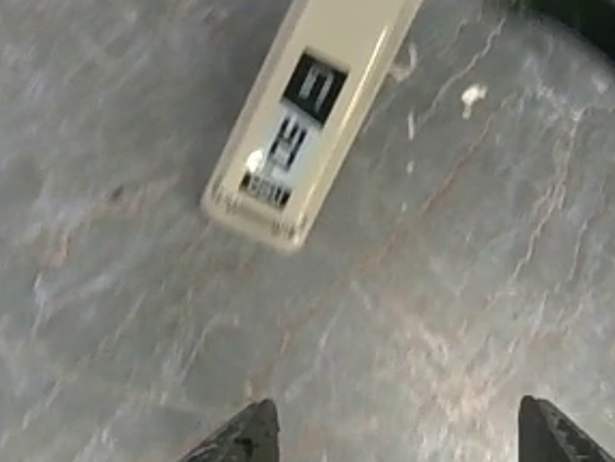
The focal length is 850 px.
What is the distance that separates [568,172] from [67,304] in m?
0.161

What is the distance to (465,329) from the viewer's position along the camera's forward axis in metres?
0.263

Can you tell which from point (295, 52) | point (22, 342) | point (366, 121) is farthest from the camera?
point (366, 121)

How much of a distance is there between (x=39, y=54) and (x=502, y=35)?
0.141 meters

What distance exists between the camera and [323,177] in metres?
0.229

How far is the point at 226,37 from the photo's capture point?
0.862 feet

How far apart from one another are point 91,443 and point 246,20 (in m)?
0.133

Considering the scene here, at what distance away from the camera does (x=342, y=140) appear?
9.03 inches

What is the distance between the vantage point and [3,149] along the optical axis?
0.250 metres

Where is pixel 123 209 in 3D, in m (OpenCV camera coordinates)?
(-0.052, -0.006, 0.253)

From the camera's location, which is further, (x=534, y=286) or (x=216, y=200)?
(x=534, y=286)

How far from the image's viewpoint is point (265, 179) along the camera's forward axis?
0.224 m

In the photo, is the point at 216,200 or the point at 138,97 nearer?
the point at 216,200

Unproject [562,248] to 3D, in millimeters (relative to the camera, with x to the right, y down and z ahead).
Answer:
(84, 6, 271)

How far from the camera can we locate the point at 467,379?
26.1cm

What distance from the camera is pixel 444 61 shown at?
27.2cm

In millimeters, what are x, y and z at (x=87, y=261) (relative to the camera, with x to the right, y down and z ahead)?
(-62, 9, 250)

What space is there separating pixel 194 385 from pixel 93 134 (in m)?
0.078

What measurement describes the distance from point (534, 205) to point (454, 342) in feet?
0.172

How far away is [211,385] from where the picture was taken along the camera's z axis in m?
0.250

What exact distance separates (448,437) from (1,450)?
130 millimetres

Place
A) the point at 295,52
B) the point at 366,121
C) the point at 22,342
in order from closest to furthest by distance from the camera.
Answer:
the point at 295,52 → the point at 22,342 → the point at 366,121

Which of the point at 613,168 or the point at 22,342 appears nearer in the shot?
the point at 22,342
